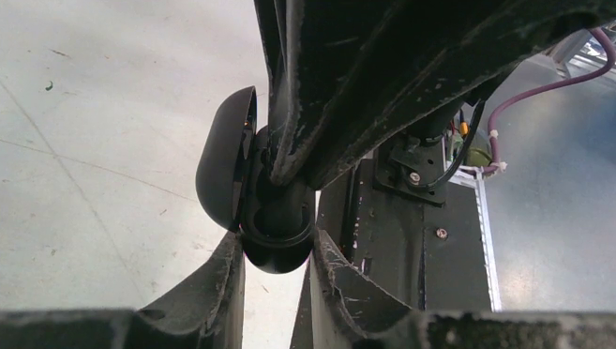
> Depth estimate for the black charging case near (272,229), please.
The z-distance from the camera to the black charging case near (272,229) is 4.8in.
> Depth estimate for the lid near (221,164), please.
The z-distance from the camera to the lid near (221,164) is 4.9in.
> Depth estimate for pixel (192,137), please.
The z-distance from the camera to pixel (192,137) is 13.7in.
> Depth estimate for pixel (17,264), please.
The z-distance from the camera to pixel (17,264) is 9.5in.
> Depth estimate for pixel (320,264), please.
The z-distance from the camera to pixel (320,264) is 4.3in.
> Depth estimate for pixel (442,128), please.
The z-distance from the camera to pixel (442,128) is 15.7in.
